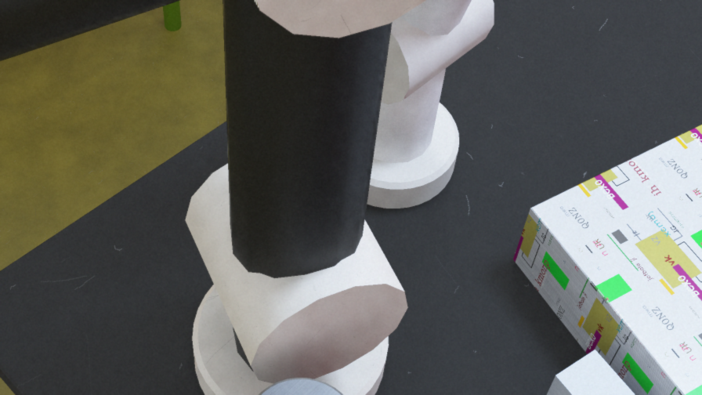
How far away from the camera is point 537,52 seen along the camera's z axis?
105.2 cm

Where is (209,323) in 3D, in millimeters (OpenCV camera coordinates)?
(-103, 92, 825)

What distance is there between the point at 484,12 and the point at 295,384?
1.028 feet

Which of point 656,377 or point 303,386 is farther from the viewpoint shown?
point 656,377

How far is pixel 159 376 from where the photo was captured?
32.92 inches

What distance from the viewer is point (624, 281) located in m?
0.824

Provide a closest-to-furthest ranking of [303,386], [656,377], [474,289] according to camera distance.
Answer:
1. [303,386]
2. [656,377]
3. [474,289]

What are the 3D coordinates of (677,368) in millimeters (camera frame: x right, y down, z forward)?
(226, 119, 785)

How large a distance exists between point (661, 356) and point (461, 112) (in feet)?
1.008

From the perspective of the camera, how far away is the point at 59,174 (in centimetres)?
170.2

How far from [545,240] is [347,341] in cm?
20.1

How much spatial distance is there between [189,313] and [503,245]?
0.850 ft

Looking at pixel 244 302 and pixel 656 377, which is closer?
pixel 244 302

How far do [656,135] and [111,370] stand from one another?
51.1 centimetres

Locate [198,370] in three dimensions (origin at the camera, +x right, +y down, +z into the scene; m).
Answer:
(-0.109, 0.123, 0.810)

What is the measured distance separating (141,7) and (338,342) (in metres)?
0.310

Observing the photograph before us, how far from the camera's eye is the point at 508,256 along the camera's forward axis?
3.013 ft

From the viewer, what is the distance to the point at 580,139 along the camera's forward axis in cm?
99.5

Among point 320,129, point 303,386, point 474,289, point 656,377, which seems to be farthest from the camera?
point 474,289

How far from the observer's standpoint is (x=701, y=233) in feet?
2.799

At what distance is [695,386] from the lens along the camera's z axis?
0.778 metres

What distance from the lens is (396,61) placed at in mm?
793

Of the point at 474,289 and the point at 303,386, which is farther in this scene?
the point at 474,289
